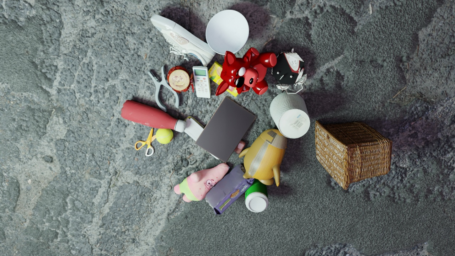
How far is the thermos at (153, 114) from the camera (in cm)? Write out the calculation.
Edges: (122, 107), (185, 128)
True span parallel to the image plane ≈ 24.5 cm
Span in the image = √((185 − 122)² + (128 − 107)²) = 66 px
Focal length ≈ 330 px
Distance from the camera = focal length × true span ÷ span in the image = 330 × 24.5 ÷ 66 = 122.5 cm
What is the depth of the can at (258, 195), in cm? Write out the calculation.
Edges: (256, 179), (256, 212)
True span parallel to the image plane ≈ 13.0 cm
Span in the image = 212 − 179 = 33 px
Distance from the camera = focal length × true span ÷ span in the image = 330 × 13.0 ÷ 33 = 130.0 cm
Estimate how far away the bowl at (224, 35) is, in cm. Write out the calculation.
Edges: (224, 10), (224, 54)
True span parallel to the image plane ≈ 14.8 cm
Span in the image = 54 − 10 = 44 px
Distance from the camera = focal length × true span ÷ span in the image = 330 × 14.8 ÷ 44 = 111.0 cm
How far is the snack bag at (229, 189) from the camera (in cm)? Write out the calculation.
Edges: (208, 204), (244, 169)
True span parallel to the image plane ≈ 19.4 cm
Span in the image = √((244 − 208)² + (204 − 169)²) = 50 px
Distance from the camera = focal length × true span ÷ span in the image = 330 × 19.4 ÷ 50 = 128.0 cm
